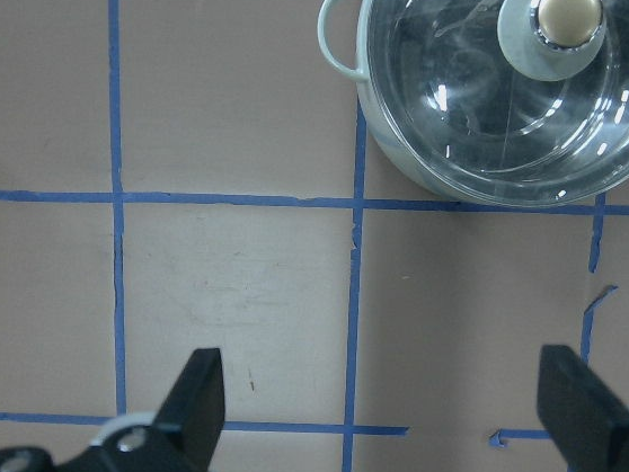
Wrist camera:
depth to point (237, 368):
0.547 m
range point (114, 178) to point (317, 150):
0.201 m
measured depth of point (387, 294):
0.528 m
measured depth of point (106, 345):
0.551 m
